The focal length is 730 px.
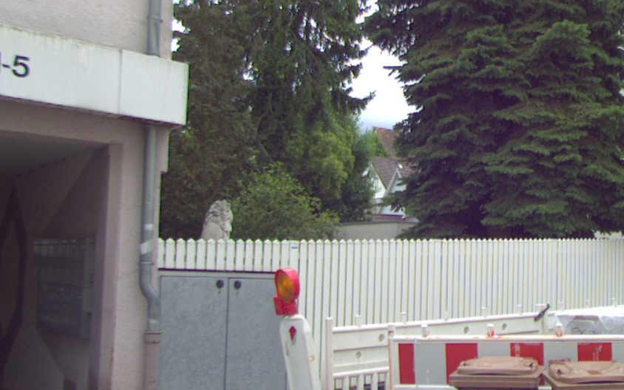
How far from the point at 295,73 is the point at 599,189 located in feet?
70.3

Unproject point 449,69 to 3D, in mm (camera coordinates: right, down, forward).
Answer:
(2052, -1783, 10764)

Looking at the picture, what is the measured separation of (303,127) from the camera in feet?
101

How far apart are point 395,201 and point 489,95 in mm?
2754

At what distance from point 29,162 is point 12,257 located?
60.4 inches

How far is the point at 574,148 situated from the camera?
397 inches

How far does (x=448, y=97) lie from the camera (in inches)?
462

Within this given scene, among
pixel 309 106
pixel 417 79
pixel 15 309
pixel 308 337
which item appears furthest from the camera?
pixel 309 106

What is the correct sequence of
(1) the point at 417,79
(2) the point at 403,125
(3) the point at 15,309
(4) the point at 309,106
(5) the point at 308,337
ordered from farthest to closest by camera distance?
(4) the point at 309,106 → (2) the point at 403,125 → (1) the point at 417,79 → (3) the point at 15,309 → (5) the point at 308,337

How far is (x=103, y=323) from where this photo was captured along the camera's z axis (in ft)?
20.4

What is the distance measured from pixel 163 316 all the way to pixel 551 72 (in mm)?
6896

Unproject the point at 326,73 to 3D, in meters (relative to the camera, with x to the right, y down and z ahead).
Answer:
(0.72, -4.96, 31.50)

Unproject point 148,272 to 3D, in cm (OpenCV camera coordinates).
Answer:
(-133, 63, 636)

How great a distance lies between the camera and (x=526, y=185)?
10.4 m

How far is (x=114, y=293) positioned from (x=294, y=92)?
25673 millimetres

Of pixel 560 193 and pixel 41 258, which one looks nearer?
pixel 41 258

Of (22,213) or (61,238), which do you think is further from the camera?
(22,213)

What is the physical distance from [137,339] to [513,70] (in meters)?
6.76

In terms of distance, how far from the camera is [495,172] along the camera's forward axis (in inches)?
415

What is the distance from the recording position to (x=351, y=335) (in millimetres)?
7689

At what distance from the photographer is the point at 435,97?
1179 cm

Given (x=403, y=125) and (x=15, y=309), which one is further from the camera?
(x=403, y=125)

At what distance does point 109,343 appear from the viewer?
625 cm
